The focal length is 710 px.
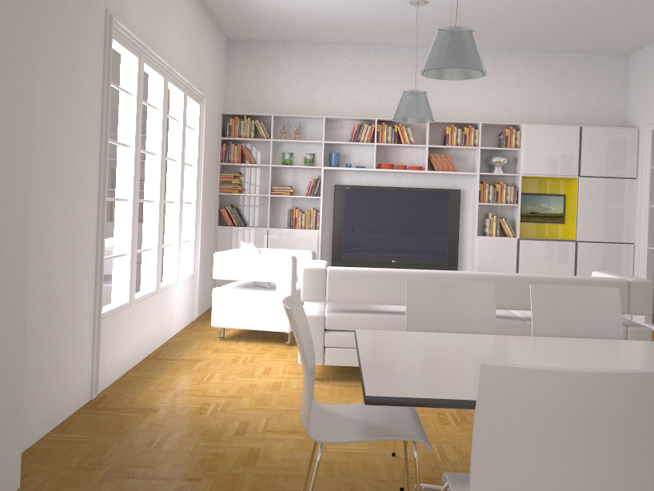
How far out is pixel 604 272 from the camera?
232 inches

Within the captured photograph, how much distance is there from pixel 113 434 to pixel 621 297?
3.66 metres

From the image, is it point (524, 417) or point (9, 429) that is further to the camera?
point (9, 429)

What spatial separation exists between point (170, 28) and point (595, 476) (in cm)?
548

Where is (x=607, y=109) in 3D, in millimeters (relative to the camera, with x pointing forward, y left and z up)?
(9346, -3733, 1816)

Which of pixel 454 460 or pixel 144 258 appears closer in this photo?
pixel 454 460

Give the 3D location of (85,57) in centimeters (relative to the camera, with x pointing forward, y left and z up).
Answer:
(419, 145, 113)

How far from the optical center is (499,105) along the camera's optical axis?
9.36 metres

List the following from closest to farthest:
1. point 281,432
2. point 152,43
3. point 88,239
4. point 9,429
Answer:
1. point 9,429
2. point 281,432
3. point 88,239
4. point 152,43

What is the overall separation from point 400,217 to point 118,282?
478 cm

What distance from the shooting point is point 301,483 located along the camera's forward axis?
3.38 metres

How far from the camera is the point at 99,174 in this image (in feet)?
15.0

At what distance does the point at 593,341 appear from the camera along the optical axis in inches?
130

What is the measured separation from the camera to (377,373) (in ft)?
8.19

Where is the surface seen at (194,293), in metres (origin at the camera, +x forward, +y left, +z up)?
(7.89, 1.46, -0.53)

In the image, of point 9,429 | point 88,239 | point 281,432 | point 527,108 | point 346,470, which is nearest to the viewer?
point 9,429

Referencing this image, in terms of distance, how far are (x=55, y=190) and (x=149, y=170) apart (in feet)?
6.96

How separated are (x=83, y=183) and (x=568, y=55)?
7.21 m

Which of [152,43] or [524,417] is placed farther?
[152,43]

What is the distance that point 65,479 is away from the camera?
332cm

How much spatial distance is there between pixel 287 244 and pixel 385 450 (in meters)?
5.42

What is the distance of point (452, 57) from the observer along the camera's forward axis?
183 inches

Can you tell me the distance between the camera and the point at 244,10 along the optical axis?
7911 millimetres
